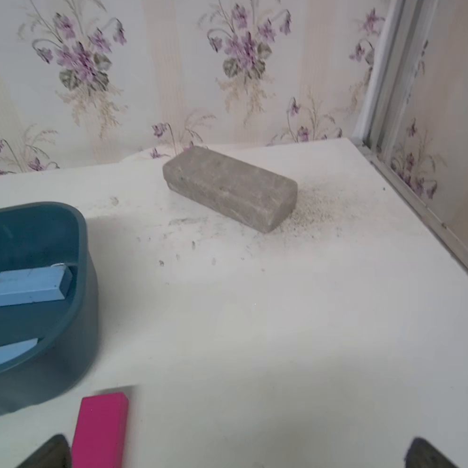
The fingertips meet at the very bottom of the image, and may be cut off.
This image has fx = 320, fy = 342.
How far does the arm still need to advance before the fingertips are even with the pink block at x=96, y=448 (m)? approx. 0.070 m
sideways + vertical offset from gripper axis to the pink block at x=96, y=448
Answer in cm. left 9.2 cm, down 9.3 cm
